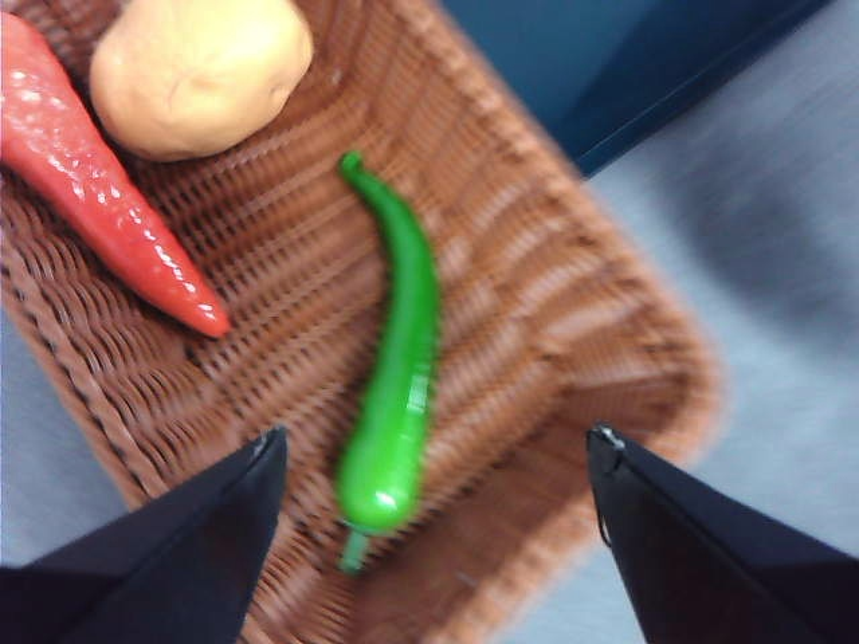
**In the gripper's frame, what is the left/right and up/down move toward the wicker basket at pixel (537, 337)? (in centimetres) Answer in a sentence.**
In the gripper's own frame, pointing the fingers straight at the wicker basket at pixel (537, 337) calls for a shift of 4.4 cm to the right and 3.1 cm down.

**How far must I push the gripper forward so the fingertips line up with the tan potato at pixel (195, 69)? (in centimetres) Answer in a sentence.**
Depth-wise, along the approach, the tan potato at pixel (195, 69) lies in front of the fingers by 14.0 cm.

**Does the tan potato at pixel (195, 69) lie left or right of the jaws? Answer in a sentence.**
Compared with the jaws, the tan potato at pixel (195, 69) is off to the left.

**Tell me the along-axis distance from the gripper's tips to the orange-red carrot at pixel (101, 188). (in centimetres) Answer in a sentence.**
The approach depth from the fingertips to the orange-red carrot at pixel (101, 188) is about 12.0 cm.

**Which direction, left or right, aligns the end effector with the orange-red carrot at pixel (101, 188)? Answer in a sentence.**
Relative to the gripper, the orange-red carrot at pixel (101, 188) is on the left.

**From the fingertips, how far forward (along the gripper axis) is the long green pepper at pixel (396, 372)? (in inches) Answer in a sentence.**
The long green pepper at pixel (396, 372) lies ahead of the gripper tips, along the gripper axis, by 4.1 in.

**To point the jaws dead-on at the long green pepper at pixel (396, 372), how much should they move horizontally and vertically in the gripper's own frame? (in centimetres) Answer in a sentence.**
The in-plane displacement from the gripper axis to the long green pepper at pixel (396, 372) amounts to 1.7 cm to the left and 3.1 cm down.

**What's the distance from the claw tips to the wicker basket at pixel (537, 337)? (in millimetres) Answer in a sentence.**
The distance separating the wicker basket at pixel (537, 337) from the fingertips is 151 mm.

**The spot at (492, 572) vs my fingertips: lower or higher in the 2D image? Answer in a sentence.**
The spot at (492, 572) is lower in the 2D image.

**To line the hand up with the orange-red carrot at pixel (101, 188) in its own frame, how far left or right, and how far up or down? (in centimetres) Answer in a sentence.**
To line the gripper up with the orange-red carrot at pixel (101, 188) in its own frame, it should move 12.8 cm to the left and 3.8 cm up.

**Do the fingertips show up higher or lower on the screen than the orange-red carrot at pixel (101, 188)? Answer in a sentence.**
In the 2D image, the fingertips appear lower than the orange-red carrot at pixel (101, 188).

